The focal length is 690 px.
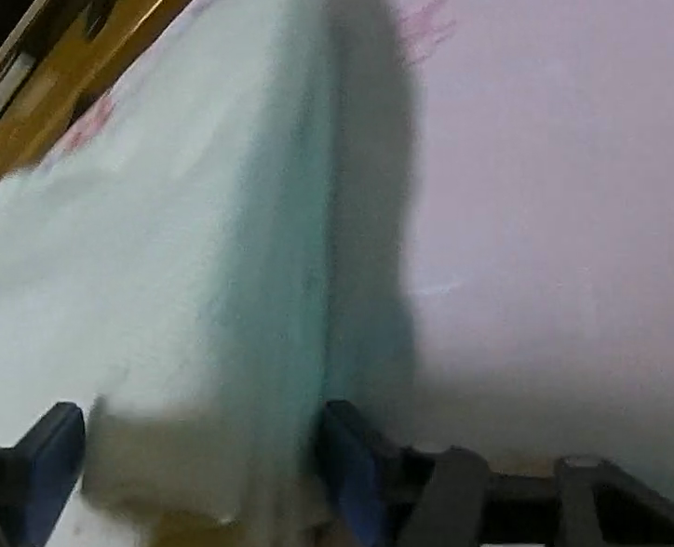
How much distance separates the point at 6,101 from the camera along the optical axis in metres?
0.941

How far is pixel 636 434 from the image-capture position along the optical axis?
97 millimetres

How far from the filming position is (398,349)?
0.138 meters

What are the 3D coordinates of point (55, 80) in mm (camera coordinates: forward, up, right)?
(805, 244, -348)

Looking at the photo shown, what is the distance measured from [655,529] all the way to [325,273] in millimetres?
101

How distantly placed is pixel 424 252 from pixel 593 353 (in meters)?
0.046

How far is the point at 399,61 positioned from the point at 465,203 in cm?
5.2

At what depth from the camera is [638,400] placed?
0.099 meters

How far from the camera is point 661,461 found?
0.304ft

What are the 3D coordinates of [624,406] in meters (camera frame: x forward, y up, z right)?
(0.101, -0.020, 0.045)

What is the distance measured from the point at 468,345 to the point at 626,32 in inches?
2.71

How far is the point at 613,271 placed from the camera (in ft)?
0.363

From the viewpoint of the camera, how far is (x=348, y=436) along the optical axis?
0.392 feet

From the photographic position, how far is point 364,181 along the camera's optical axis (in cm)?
16.6

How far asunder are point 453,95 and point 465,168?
2.1cm

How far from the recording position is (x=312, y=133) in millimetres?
168

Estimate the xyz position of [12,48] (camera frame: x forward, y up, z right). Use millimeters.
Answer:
(850, 310, -436)
